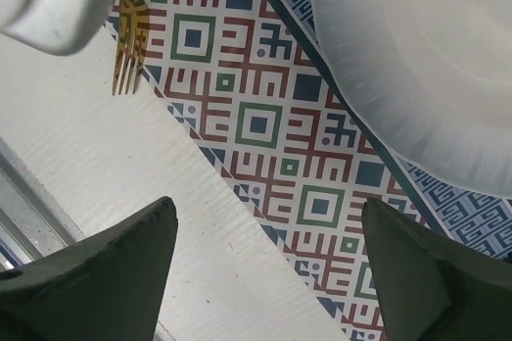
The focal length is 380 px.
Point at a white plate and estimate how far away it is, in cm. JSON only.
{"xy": [451, 23], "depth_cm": 19.1}
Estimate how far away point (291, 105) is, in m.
0.218
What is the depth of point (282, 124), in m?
0.221
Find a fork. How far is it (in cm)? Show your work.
Pixel: (133, 8)
Endpoints: (118, 34), (147, 37)
Apparent size = sqrt((147 - 118)**2 + (37 - 34)**2) = 29 px
Physical size ~ 1.7 cm
Depth = focal length * physical size / apparent size = 380 * 1.7 / 29 = 22.3 cm
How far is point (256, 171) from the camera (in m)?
0.231
